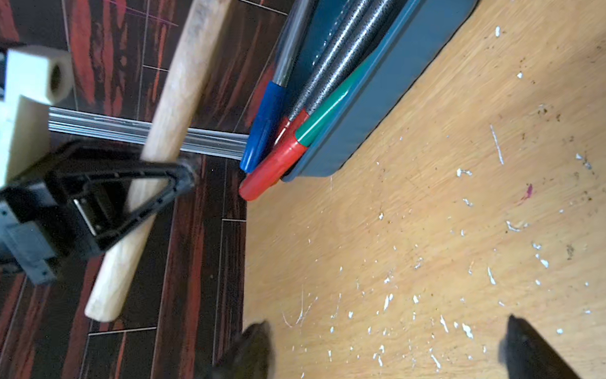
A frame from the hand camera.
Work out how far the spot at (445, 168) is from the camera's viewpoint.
10.9 in.

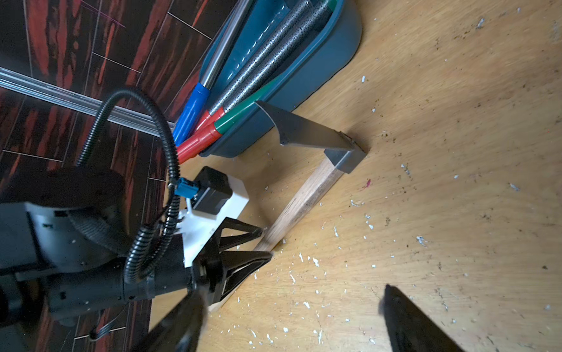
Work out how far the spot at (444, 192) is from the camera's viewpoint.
7.1 in.

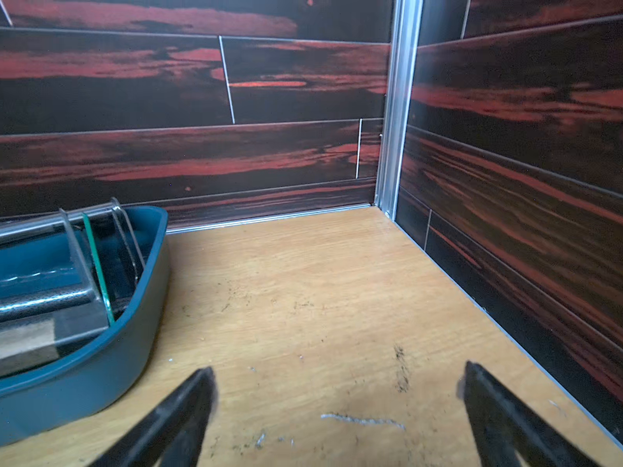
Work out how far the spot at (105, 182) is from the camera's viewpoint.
17.4 in.

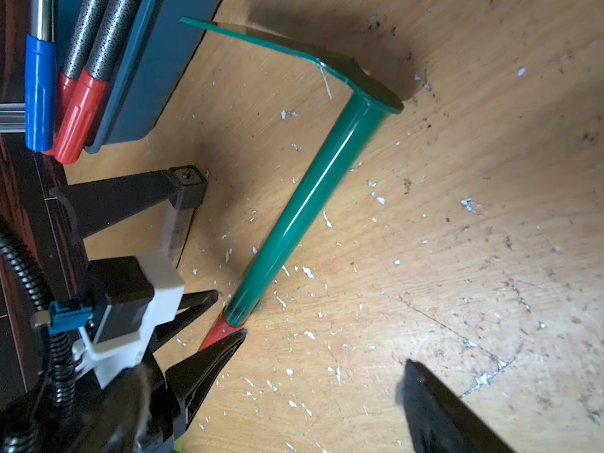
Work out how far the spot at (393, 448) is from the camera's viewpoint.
9.2 in.

